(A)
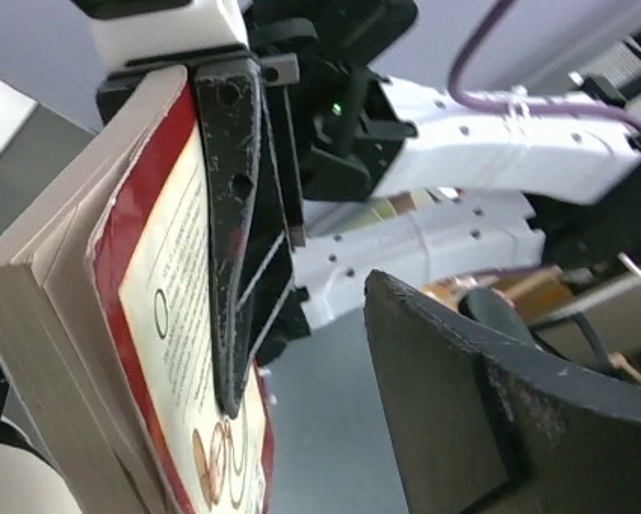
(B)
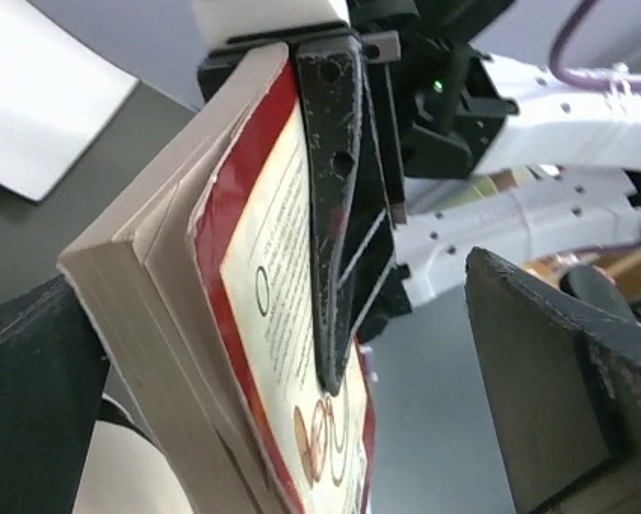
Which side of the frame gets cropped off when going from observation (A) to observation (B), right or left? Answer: right
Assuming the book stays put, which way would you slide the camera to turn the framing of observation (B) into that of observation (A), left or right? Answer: right
